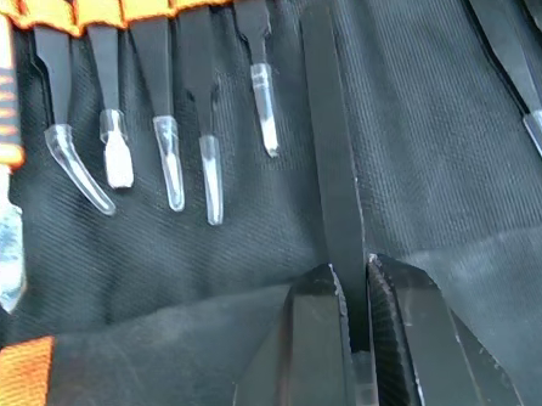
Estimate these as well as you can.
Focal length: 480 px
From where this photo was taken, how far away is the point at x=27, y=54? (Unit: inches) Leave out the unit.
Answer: 5.3
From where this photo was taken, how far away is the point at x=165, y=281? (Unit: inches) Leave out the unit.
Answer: 4.6
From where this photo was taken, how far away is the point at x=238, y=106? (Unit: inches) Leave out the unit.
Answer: 5.2
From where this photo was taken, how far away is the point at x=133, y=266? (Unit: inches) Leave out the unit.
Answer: 4.7
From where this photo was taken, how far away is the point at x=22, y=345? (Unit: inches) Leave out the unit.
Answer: 4.5
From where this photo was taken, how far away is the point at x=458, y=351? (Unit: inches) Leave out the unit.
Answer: 2.5
